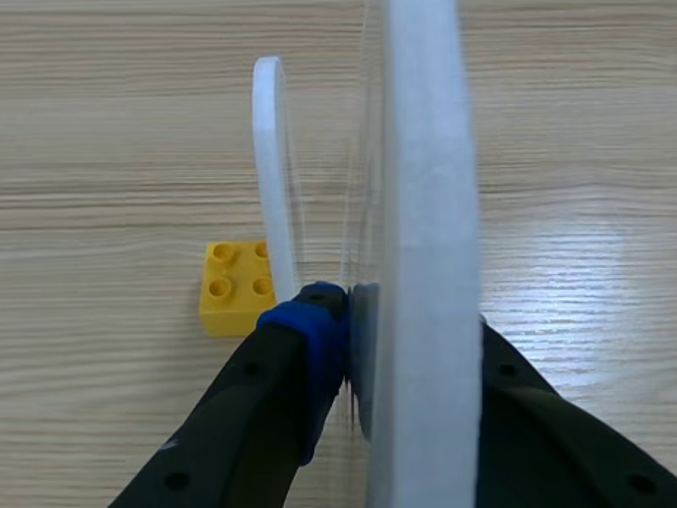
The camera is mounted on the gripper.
the yellow brick grasp width - 0.027 m
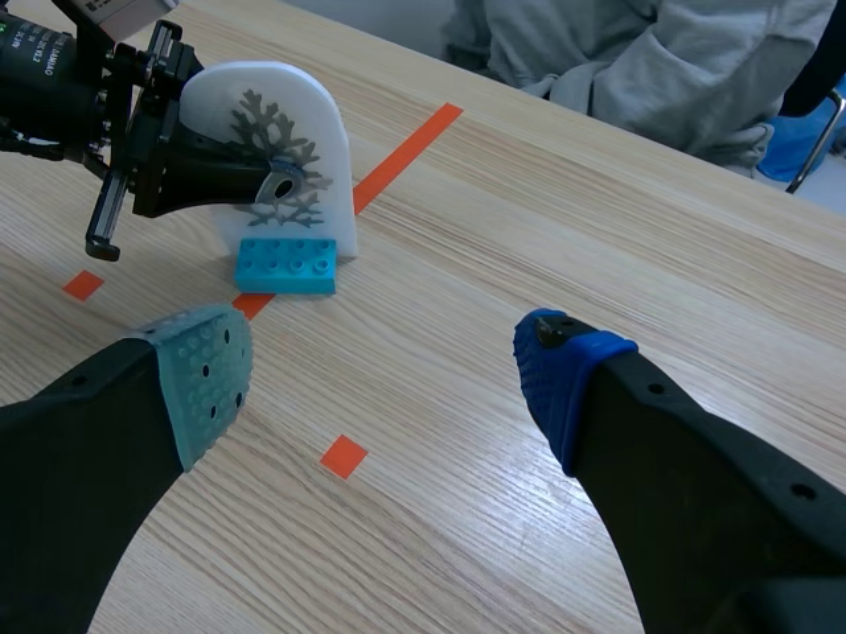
the small blue brick grasp width - 0.038 m
